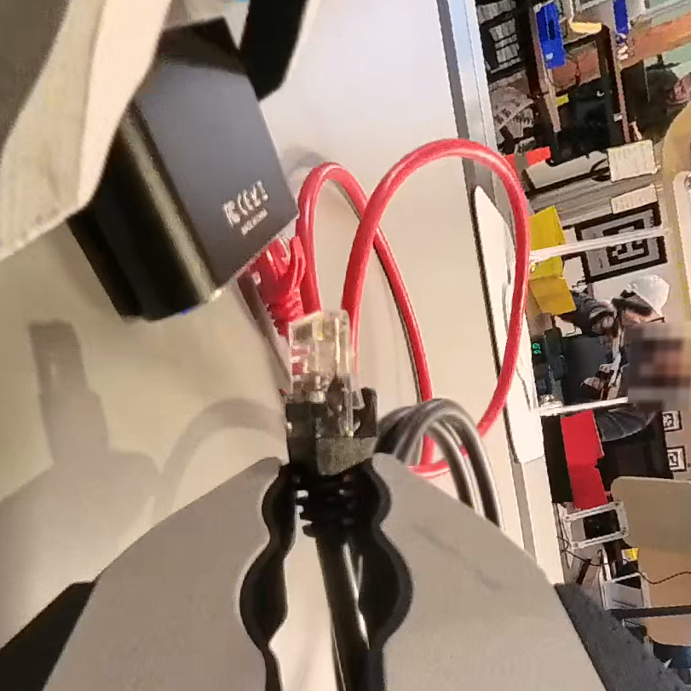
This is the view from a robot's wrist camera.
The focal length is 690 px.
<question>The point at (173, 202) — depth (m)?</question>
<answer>approximately 0.156 m</answer>
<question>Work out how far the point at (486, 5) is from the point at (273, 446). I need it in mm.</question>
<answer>approximately 4822 mm</answer>
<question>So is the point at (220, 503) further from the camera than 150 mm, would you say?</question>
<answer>no</answer>
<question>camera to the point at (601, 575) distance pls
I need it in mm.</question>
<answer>approximately 2126 mm</answer>
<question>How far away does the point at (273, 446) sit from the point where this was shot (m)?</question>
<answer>approximately 0.211 m</answer>
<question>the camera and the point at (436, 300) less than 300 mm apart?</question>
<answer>no</answer>
